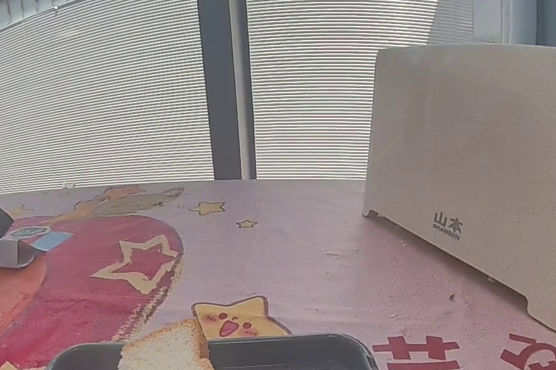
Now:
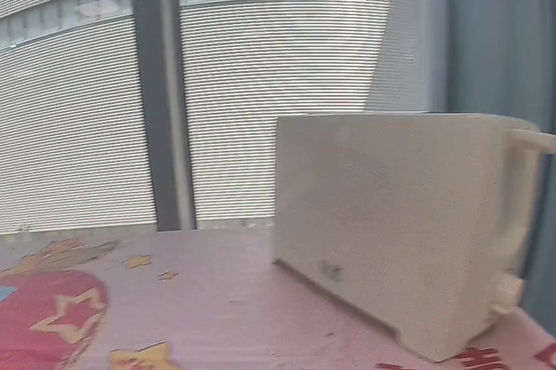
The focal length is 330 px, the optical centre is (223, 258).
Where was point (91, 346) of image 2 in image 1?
[167, 298]
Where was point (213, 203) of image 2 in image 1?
[271, 164]
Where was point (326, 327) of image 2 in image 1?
[444, 290]
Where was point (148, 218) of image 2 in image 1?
[206, 177]
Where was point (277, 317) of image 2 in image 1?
[385, 276]
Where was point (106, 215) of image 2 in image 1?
[161, 173]
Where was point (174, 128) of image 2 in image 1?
[238, 81]
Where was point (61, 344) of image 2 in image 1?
[131, 294]
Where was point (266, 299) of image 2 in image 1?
[368, 257]
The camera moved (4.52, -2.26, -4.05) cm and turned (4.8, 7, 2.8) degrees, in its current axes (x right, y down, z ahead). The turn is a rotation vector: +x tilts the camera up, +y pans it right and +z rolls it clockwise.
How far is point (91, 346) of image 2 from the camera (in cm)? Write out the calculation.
Match in image 1: (167, 298)
Lens distortion: too large to triangulate
Depth ≈ 25.5 cm
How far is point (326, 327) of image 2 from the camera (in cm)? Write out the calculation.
Match in image 1: (444, 290)
Lens distortion: too large to triangulate
Depth ≈ 25.9 cm
